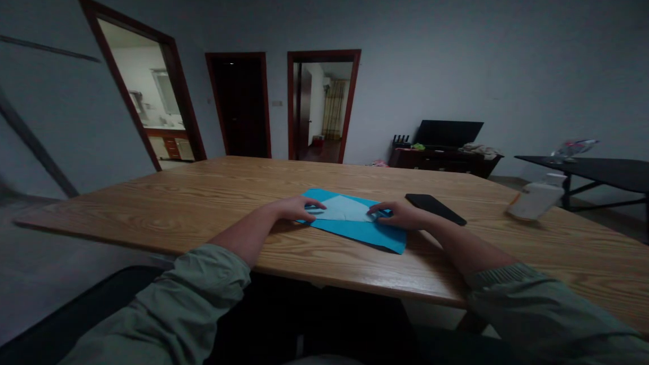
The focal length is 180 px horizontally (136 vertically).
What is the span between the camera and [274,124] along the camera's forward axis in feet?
7.933

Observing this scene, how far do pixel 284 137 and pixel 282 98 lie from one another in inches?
25.61

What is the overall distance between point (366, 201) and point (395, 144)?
2192 mm

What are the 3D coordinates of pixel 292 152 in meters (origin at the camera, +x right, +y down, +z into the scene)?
(-0.518, -0.640, 2.768)

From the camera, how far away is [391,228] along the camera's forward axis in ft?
1.314

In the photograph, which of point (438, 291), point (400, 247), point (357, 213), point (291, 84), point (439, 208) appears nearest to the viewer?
point (438, 291)

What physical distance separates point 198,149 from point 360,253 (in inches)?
108.98

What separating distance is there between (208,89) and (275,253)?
297.0 cm

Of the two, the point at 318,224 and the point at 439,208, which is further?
the point at 439,208

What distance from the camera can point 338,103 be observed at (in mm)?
5520

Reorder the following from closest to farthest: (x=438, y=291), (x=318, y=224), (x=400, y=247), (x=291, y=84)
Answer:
(x=438, y=291) → (x=400, y=247) → (x=318, y=224) → (x=291, y=84)

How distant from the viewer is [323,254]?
12.59 inches

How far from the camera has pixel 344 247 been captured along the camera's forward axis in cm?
34.2

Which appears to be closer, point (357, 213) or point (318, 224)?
point (318, 224)

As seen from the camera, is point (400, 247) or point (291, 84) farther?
point (291, 84)

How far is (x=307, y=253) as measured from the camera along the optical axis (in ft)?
1.049

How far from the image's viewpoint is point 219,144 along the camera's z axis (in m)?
2.700

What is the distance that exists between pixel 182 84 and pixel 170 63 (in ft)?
0.755

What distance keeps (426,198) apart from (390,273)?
365 millimetres

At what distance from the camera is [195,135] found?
216.6 cm

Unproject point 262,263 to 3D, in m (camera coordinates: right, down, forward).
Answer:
(-0.105, 0.181, 0.293)

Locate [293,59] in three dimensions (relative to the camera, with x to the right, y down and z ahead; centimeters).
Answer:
(-37.4, -193.5, 203.6)

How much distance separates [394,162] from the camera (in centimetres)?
243.1
